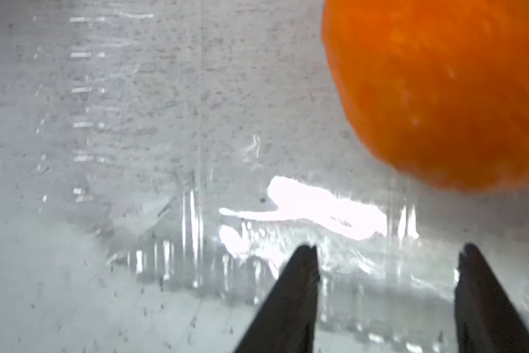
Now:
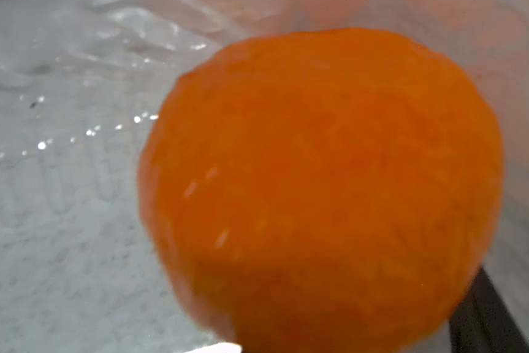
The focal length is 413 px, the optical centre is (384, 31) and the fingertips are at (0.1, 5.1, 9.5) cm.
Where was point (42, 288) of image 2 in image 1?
[261, 49]
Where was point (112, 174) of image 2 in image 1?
out of view
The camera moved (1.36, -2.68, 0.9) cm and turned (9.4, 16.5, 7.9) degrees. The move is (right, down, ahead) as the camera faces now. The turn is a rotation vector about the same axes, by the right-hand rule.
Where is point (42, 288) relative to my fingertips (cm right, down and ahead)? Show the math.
Match in image 1: (261, 49)
Lens distortion: small, but non-square pixels can throw off triangulation
Estimated depth ≈ 10.3 cm
Right of the camera ≈ -8.6 cm
Down from the camera ≈ 6.0 cm
From the fingertips = (right, down, depth) − fingertips = (-8.6, 6.0, 10.3) − (0.1, 5.1, 9.5) = (-8.7, 0.9, 0.8) cm
Between the fingers? no
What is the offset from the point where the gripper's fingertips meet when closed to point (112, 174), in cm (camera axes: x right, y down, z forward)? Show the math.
Match in image 1: out of view, so can't triangulate
Estimated depth ≈ 10.5 cm
Right of the camera ≈ -6.9 cm
Down from the camera ≈ 3.4 cm
From the fingertips = (right, down, depth) − fingertips = (-6.9, 3.4, 10.5) − (0.1, 5.1, 9.5) = (-7.0, -1.7, 1.0) cm
Between the fingers? no
